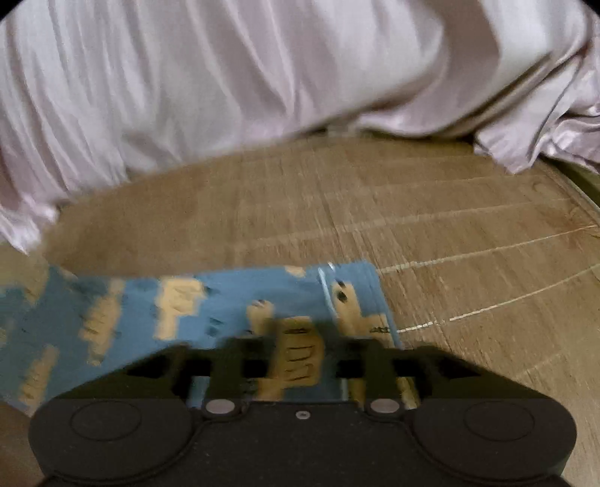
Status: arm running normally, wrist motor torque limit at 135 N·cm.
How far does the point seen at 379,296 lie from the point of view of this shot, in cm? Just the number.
19.7
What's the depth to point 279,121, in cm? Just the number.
42.0
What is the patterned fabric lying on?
The patterned fabric is lying on a brown surface with a wood-like look.
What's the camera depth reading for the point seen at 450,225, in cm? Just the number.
24.3
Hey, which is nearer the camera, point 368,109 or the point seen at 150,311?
point seen at 150,311
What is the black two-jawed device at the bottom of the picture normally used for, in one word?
Gripping
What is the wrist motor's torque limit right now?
135 N·cm
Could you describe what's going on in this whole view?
A blue cloth with yellow shapes printed on it lies flat on a brown, wood-look surface. Shiny pale pink fabric is bunched in folds along the top. A black gripper shows at the bottom edge.
